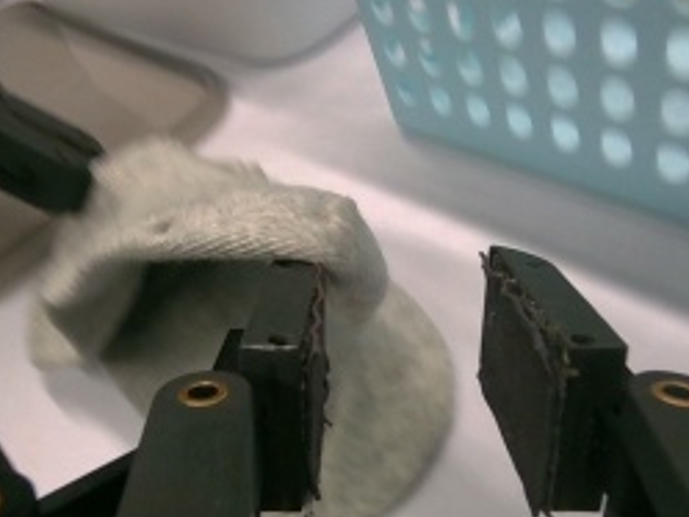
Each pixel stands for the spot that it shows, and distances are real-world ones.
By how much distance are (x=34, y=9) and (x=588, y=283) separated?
17.96 inches

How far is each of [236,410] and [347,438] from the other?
0.09 metres

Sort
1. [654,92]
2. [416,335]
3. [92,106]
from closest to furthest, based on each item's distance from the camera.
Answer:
1. [654,92]
2. [416,335]
3. [92,106]

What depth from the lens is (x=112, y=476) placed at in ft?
0.22

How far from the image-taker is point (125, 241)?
0.13 metres

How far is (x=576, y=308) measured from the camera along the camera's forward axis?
79 millimetres

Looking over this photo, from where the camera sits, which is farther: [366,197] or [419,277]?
[366,197]

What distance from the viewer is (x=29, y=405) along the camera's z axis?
0.607 ft

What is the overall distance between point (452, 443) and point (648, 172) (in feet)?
0.28

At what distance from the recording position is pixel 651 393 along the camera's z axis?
2.68 inches

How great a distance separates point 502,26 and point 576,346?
0.361ft

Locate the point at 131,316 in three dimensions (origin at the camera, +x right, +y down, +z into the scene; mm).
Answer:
(-66, 18, 189)

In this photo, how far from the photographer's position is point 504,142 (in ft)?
0.61

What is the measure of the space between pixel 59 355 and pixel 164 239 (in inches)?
3.26

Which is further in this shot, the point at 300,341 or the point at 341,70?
the point at 341,70

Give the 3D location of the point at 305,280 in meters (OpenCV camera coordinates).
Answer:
(-0.006, 0.003, 0.091)

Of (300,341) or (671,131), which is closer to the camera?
(300,341)

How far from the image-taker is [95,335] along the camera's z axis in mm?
171

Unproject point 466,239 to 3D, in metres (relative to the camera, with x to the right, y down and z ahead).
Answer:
(0.037, -0.006, 0.180)

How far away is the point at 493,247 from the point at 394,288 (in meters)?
0.07

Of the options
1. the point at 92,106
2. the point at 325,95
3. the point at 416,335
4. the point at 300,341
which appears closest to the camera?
the point at 300,341

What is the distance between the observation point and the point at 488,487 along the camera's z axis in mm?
129

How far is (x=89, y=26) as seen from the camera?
389 mm
